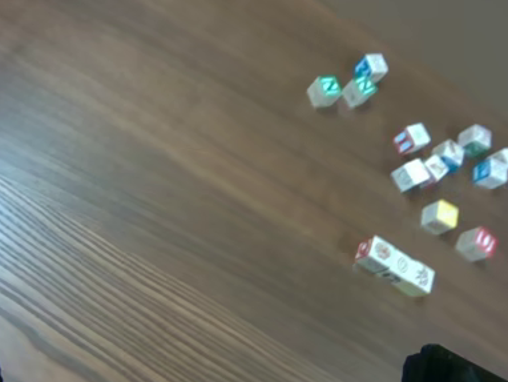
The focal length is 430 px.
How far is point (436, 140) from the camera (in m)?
0.639
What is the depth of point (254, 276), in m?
0.481
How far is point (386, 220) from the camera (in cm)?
56.1
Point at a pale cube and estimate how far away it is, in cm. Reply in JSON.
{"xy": [440, 214], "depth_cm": 55.2}
